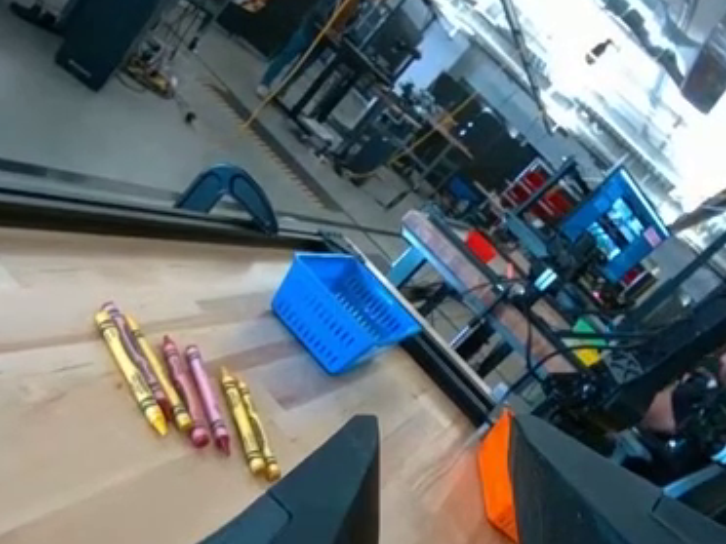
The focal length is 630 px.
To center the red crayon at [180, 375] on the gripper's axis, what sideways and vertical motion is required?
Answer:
14.5 cm to the left, 10.1 cm down.
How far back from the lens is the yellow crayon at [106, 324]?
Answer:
Approximately 37.9 cm.
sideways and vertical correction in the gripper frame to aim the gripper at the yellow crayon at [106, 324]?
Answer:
18.4 cm to the left, 6.6 cm down.
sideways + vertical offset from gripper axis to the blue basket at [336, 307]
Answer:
6.2 cm to the left, 10.5 cm down.
